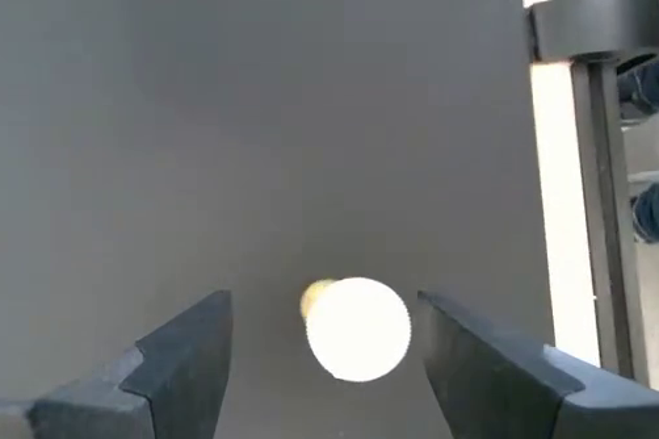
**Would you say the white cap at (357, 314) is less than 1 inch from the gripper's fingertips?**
yes

